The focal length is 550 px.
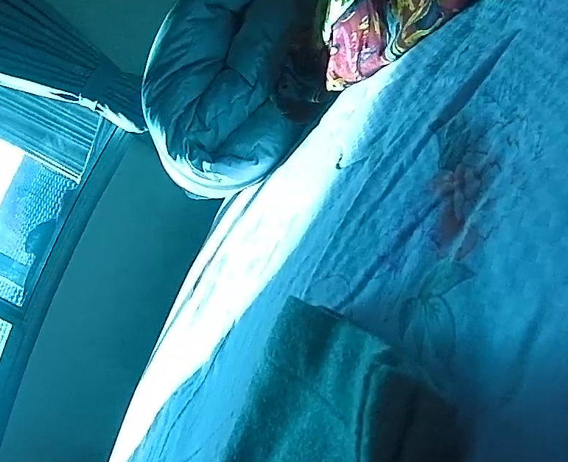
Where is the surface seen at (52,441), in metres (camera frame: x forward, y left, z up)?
(1.696, 0.836, -0.669)

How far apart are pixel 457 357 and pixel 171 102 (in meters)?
0.663

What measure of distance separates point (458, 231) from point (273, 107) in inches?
21.89

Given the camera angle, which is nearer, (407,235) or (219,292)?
(407,235)

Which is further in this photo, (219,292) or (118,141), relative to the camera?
(118,141)

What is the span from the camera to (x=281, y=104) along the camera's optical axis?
28.19 inches

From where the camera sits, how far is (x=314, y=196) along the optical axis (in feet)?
1.494

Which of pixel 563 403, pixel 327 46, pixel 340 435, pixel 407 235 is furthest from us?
pixel 327 46

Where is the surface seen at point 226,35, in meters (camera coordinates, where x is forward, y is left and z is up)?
(0.763, 0.092, 0.286)

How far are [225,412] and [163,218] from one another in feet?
5.109

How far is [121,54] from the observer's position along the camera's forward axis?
1771 mm

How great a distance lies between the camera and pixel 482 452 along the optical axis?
116 millimetres

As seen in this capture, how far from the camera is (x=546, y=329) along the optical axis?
12.3 cm

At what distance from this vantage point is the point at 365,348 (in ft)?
0.605

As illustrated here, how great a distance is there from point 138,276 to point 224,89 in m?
1.193

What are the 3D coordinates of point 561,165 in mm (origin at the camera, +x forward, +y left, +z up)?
(156, -85, 24)

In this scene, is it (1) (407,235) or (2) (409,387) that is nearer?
(2) (409,387)

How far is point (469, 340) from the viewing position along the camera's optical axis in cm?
15.0

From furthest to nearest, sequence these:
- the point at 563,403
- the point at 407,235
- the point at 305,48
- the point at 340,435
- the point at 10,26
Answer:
the point at 10,26
the point at 305,48
the point at 407,235
the point at 340,435
the point at 563,403

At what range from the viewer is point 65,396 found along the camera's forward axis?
172.4cm

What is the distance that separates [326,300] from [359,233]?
0.039 metres

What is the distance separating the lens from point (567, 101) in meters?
0.173

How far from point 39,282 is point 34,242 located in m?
0.483
